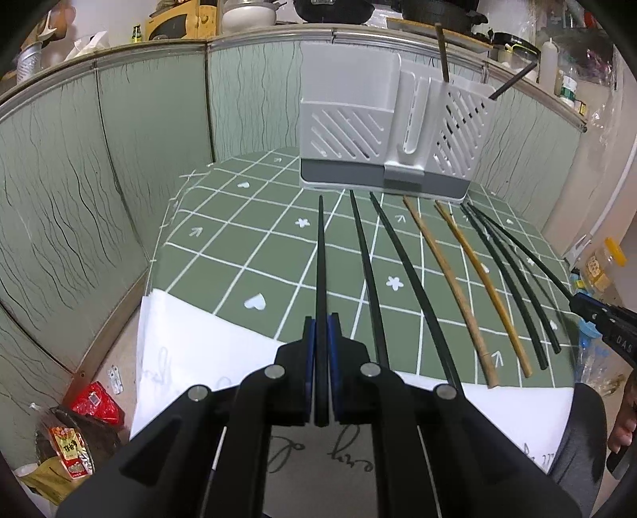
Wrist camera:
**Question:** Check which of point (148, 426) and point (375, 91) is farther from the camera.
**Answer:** point (375, 91)

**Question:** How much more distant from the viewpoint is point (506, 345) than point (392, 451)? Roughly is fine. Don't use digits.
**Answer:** four inches

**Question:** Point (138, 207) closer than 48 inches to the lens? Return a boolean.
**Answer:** true

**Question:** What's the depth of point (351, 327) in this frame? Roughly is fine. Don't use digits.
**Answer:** six inches

